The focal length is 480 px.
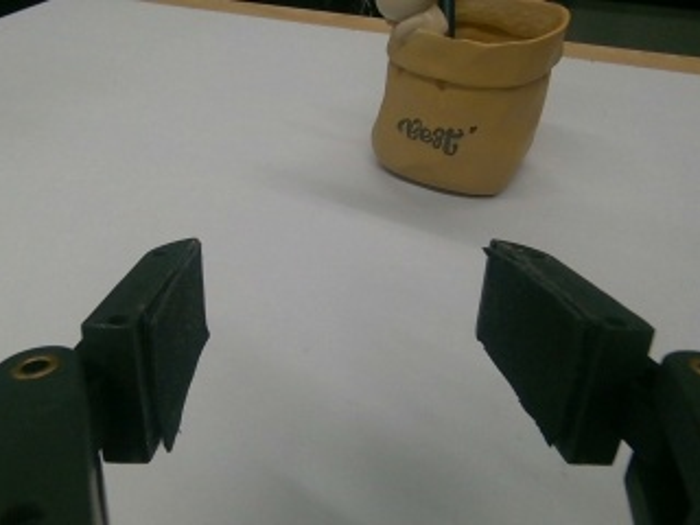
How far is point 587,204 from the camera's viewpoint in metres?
0.245

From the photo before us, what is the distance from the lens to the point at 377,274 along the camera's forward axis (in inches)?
8.27

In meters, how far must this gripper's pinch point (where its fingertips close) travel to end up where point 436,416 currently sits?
0.073

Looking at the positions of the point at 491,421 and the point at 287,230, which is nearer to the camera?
the point at 491,421

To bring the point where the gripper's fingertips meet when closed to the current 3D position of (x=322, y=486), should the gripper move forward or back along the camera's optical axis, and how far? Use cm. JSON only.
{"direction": "forward", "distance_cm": 3.2}

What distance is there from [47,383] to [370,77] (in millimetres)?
345

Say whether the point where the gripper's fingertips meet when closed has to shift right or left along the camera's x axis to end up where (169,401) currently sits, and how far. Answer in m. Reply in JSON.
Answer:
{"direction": "left", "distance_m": 0.029}

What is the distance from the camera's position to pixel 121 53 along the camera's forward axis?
16.42 inches

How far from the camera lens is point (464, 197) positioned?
0.250 meters

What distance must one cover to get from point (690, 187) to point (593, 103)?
0.095 metres

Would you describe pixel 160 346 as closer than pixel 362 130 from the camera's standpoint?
Yes

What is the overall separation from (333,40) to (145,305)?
15.97 inches

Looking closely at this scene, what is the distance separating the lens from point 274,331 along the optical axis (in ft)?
0.615

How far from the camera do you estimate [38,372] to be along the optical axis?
6.2cm

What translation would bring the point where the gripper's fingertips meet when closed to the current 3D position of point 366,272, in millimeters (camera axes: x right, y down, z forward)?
(9, -2, 98)

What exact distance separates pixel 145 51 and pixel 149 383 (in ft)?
1.431

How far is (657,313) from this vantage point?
0.636ft

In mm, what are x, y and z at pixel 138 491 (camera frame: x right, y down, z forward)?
(-66, 71, 142)

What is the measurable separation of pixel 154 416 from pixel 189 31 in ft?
1.557

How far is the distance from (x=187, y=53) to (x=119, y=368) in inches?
16.22

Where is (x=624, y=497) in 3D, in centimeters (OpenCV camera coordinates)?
(7.9, 6.8, 14.4)

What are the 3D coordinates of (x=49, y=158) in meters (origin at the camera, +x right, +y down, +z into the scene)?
(-0.193, -0.067, 0.286)

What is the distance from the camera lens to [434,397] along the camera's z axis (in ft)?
0.548

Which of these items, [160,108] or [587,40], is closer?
[160,108]

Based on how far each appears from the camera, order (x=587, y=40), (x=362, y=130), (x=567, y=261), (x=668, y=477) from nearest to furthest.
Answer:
(x=668, y=477) < (x=567, y=261) < (x=362, y=130) < (x=587, y=40)

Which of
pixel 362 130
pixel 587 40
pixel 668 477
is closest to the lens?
pixel 668 477

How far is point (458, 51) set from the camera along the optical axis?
0.202m
